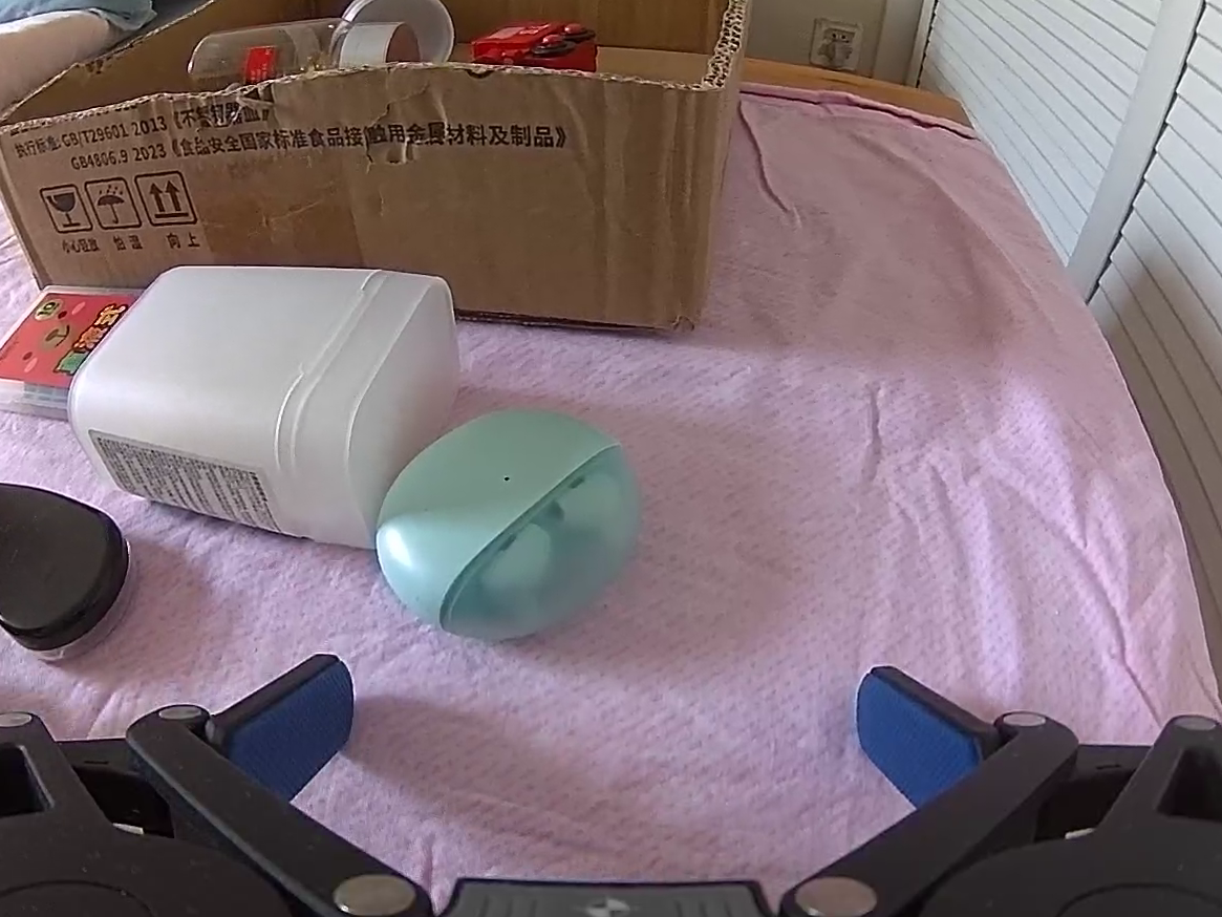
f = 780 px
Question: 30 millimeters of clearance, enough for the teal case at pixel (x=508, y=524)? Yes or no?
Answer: no

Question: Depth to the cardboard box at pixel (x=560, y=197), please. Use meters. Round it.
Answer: 0.19 meters, roughly.

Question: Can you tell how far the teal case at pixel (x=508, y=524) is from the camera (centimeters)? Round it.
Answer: The camera is 15 centimeters from the teal case at pixel (x=508, y=524).

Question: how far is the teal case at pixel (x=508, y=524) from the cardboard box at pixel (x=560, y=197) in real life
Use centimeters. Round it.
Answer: 9 centimeters

